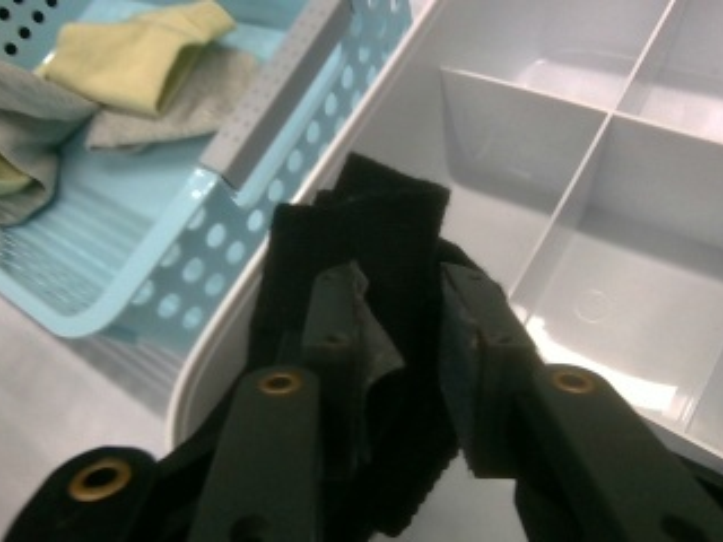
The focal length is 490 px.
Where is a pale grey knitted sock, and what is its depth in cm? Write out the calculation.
Location: (213, 89)
Edges: (110, 148), (256, 61)
Size in the image = √((256 - 110)² + (148 - 61)²) = 170 px
Actual size ≈ 9.1 cm
Distance = focal length · actual size / size in the image = 490 · 9.1 / 170 = 26.2 cm
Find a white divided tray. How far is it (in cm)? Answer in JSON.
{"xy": [615, 120], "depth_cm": 14.7}
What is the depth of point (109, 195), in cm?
27.7
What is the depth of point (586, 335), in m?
0.177
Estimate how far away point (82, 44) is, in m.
0.268
